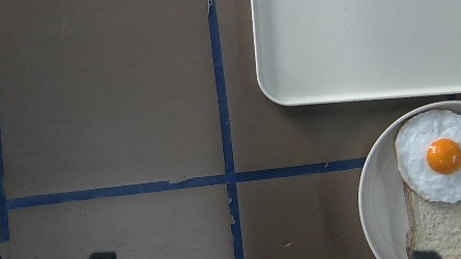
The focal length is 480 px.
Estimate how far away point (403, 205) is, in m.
0.488
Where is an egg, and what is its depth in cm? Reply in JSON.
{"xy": [441, 151], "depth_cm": 46.6}
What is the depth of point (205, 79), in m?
0.512
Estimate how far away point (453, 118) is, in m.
0.480
